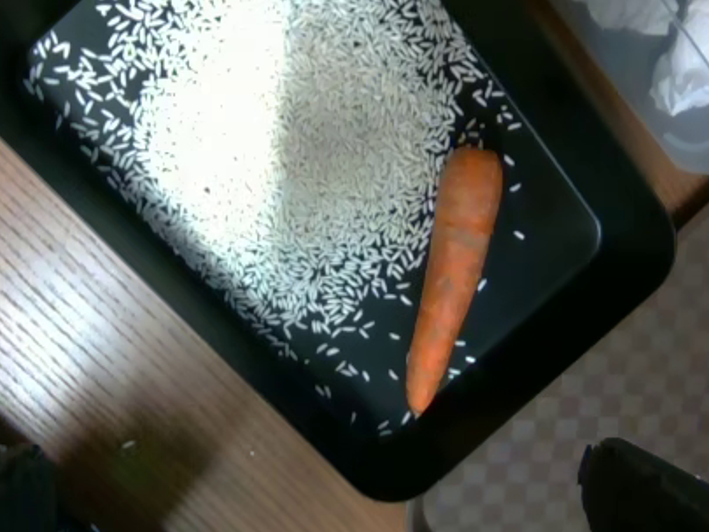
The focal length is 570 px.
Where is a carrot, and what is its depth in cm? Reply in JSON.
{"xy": [452, 279], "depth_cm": 26.0}
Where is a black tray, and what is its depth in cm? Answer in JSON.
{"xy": [573, 217], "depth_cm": 28.7}
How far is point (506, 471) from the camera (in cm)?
30.9
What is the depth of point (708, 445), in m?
0.324
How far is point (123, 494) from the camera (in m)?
0.286
